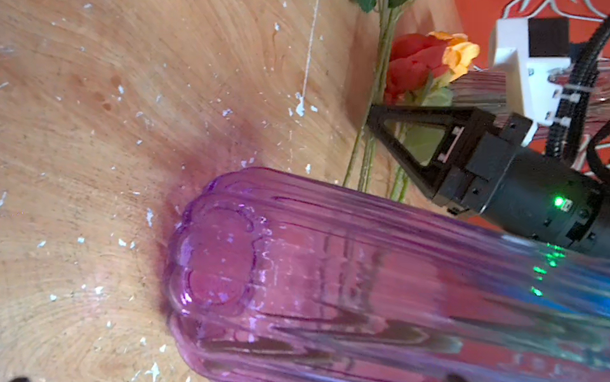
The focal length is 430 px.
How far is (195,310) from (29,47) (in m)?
0.124

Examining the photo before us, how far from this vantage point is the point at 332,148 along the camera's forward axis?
1.188 feet

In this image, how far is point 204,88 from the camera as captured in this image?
22.2cm

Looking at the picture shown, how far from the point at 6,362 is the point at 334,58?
29.6 centimetres

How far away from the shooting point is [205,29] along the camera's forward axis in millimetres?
219

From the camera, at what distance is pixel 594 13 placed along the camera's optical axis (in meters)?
0.722

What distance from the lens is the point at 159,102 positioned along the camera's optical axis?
0.640 feet

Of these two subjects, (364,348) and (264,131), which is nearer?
(364,348)

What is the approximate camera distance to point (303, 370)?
0.176m

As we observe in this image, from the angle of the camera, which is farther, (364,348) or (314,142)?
(314,142)

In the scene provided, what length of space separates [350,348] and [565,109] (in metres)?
0.256

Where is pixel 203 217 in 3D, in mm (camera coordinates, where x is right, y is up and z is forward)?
(-49, -11, 200)

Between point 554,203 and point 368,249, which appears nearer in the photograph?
point 368,249

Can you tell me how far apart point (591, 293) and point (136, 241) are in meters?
0.169

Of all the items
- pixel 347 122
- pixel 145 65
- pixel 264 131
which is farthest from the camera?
pixel 347 122

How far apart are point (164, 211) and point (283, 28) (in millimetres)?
150

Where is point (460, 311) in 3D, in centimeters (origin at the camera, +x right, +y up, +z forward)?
(5.0, -3.7, 15.9)

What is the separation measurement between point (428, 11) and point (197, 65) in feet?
1.474

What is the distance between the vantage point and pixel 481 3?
733mm

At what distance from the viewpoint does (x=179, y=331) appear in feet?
0.650

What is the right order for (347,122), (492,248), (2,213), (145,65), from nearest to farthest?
(2,213) → (492,248) → (145,65) → (347,122)

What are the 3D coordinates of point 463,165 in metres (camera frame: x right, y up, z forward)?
(0.102, 0.018, 0.308)

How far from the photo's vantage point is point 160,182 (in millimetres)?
200
